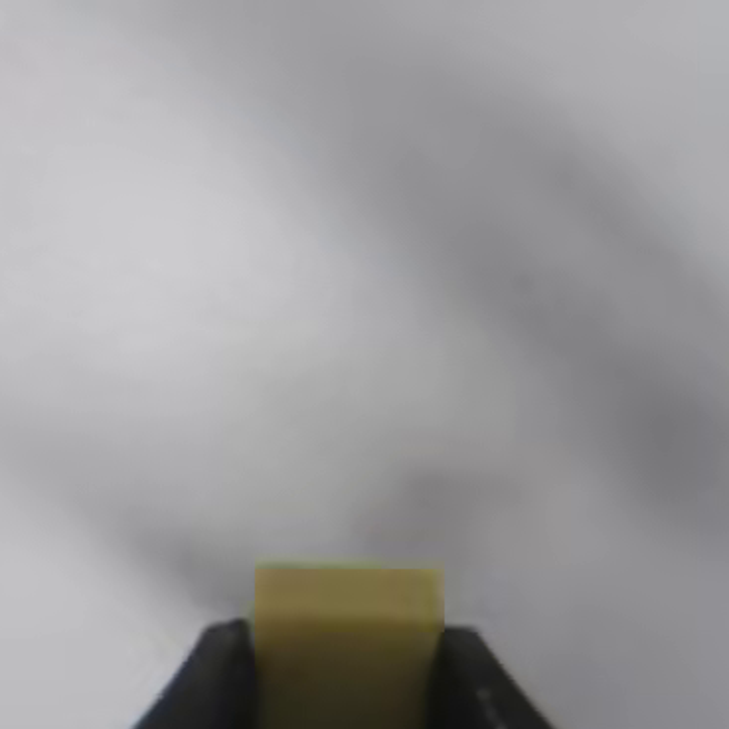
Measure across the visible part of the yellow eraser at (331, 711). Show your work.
Actual span: about 1.8 cm
Edge pixels: (259, 710), (423, 713)
Span in pixels = sqrt((423 - 259)^2 + (713 - 710)^2) = 164 px
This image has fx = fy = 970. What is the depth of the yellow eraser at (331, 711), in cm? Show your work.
Depth = focal length * actual span / span in pixels = 970 * 1.8 / 164 = 10.6 cm
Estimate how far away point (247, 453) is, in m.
0.150
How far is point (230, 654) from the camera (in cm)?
10.8
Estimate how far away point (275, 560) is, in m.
0.154
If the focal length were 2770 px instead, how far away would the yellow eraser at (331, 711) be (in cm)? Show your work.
Depth = focal length * actual span / span in pixels = 2770 * 1.8 / 164 = 30.4 cm
